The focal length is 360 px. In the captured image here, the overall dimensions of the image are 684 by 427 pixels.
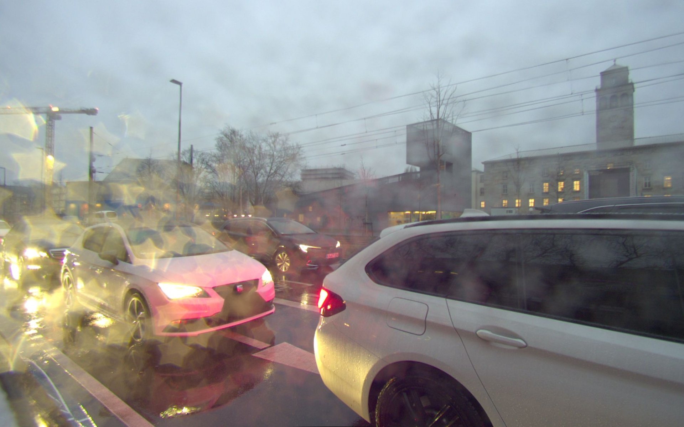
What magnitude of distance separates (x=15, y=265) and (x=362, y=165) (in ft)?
66.4

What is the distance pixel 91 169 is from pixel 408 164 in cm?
3441

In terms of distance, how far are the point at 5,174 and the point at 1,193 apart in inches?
177

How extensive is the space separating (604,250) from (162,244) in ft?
19.7

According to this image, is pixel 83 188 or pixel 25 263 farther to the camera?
pixel 83 188

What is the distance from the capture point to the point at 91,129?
110ft

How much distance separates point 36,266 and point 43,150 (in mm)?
38744

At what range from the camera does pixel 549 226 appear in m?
1.82

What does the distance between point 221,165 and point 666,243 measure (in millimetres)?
66560

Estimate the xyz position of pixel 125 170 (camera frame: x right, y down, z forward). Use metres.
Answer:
(-21.46, -4.13, 36.12)

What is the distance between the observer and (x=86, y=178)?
29671 mm

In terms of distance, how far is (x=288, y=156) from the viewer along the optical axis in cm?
7953

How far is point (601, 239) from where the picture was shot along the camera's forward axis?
5.48 feet

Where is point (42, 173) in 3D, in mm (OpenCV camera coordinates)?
(-31554, -4103, 38197)

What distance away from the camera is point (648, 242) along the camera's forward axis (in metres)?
1.56

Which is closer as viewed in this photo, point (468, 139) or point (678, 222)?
point (678, 222)

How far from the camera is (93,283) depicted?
5429mm

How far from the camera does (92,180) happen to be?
2972cm

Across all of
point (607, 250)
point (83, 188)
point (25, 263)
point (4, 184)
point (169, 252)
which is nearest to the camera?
point (607, 250)

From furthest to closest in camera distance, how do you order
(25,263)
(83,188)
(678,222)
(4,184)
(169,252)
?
1. (4,184)
2. (83,188)
3. (25,263)
4. (169,252)
5. (678,222)

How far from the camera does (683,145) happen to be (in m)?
79.8

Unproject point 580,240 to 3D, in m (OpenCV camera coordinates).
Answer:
(1.16, 0.13, 1.69)
